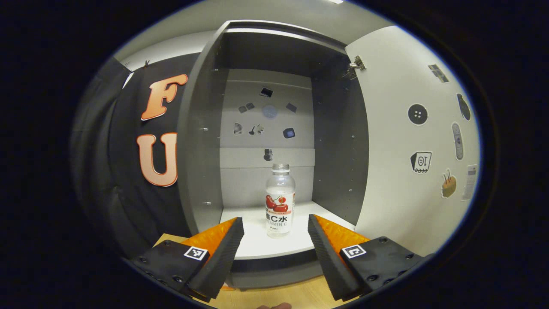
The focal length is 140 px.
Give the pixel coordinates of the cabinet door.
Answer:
[403,141]

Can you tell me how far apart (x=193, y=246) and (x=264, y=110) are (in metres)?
0.506

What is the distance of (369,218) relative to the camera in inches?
9.36

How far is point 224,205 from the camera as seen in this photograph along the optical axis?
1.488ft

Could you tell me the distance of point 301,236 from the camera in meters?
0.284

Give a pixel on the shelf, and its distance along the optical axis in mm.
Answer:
(257, 240), 265 mm

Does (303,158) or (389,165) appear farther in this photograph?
(303,158)

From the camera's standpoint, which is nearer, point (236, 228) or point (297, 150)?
point (236, 228)

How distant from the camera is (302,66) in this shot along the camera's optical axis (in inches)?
16.93

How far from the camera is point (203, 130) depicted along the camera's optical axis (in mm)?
241

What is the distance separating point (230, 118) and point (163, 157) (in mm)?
449

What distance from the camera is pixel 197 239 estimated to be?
0.275 feet

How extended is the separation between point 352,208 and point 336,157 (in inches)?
7.31

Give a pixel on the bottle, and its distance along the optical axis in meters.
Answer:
(279, 201), 0.262 meters

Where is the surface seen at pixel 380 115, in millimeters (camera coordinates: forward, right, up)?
(223, 223, 101)

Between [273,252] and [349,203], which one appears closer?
[273,252]

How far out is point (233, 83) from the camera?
45.0cm

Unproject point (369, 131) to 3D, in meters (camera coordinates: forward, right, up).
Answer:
(0.263, 0.213, 0.065)

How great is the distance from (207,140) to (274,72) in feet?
1.455

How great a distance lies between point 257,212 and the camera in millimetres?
438
